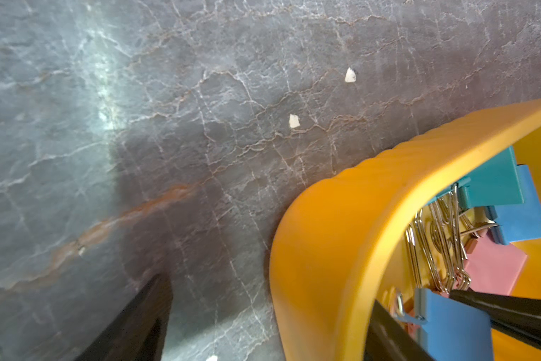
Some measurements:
Input: Am I, at my fingertips, closer than 0.23 m to the blue clip at <454, 335>? Yes or no?
Output: Yes
